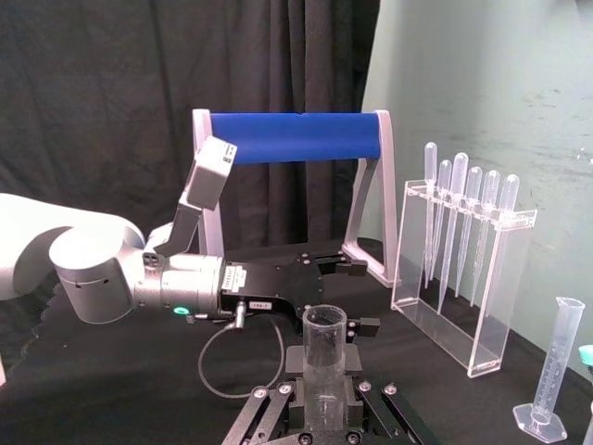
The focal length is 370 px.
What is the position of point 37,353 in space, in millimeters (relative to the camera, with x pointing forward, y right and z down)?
(447, -325, 155)

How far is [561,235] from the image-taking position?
2.246 feet

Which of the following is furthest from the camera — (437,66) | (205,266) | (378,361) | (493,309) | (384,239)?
(437,66)

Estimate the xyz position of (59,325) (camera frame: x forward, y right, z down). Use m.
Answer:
(0.501, -0.334, 0.135)

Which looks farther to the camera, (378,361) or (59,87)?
(59,87)

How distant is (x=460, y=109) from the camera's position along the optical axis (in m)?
0.91

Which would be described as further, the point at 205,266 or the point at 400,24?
the point at 400,24

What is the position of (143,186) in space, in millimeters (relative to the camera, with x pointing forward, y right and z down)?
(1218, -526, -139)

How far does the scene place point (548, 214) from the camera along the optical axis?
70.8 cm

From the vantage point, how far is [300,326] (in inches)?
13.19

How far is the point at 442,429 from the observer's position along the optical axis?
34.1cm

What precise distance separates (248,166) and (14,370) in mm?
757

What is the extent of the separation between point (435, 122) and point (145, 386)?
933mm

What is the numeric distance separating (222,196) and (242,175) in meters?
0.11

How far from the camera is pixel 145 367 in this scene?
42.4cm

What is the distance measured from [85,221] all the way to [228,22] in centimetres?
85.2

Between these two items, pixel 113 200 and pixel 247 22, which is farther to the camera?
pixel 113 200

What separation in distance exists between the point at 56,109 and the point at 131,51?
0.976 feet

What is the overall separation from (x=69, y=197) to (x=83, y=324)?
2.887ft

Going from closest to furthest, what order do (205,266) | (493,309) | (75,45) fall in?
(205,266) → (493,309) → (75,45)

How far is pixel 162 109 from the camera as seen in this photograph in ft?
3.76

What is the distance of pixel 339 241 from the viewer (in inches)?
31.56

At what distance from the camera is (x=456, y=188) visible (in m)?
0.42
